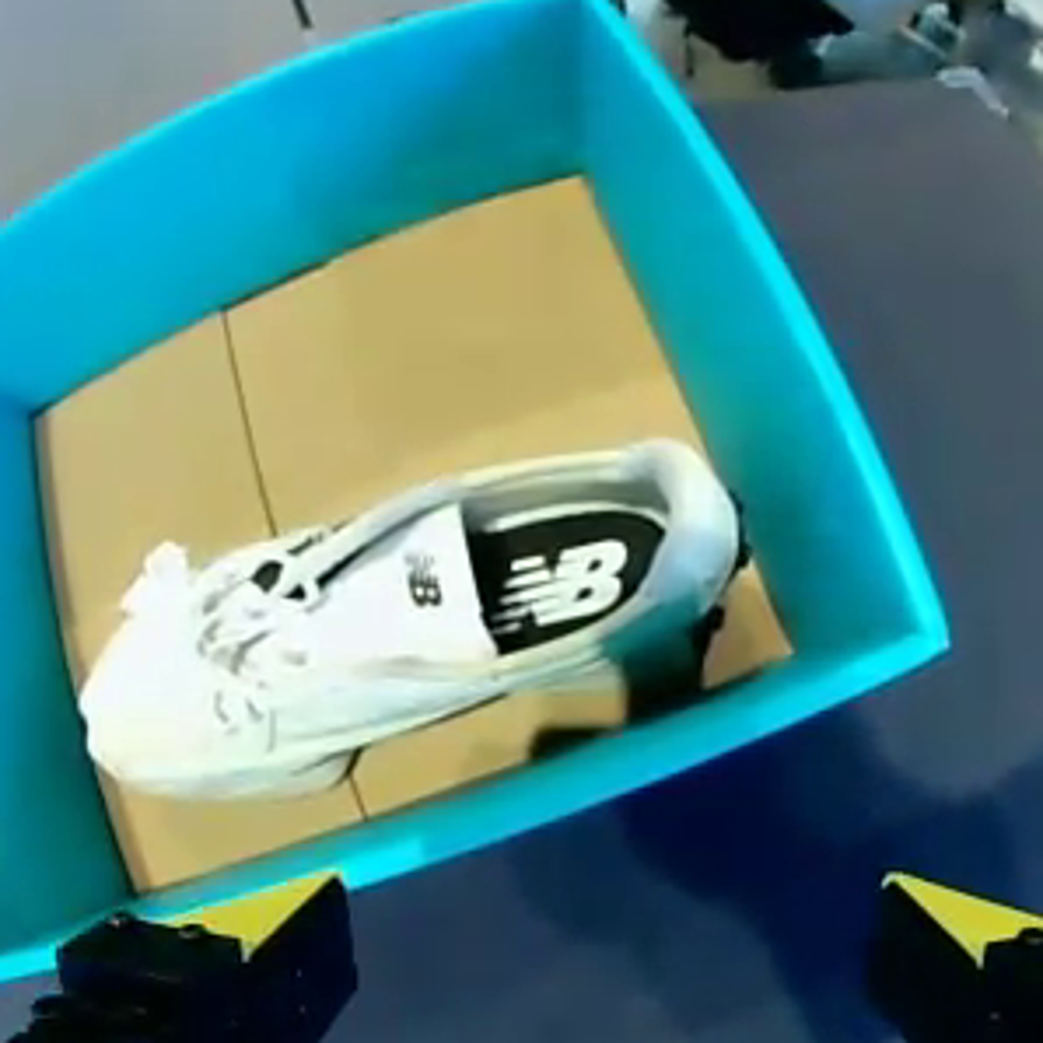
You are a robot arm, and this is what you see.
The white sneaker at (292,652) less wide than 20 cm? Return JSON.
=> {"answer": true}
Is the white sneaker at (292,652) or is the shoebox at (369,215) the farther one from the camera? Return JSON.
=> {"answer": "shoebox"}
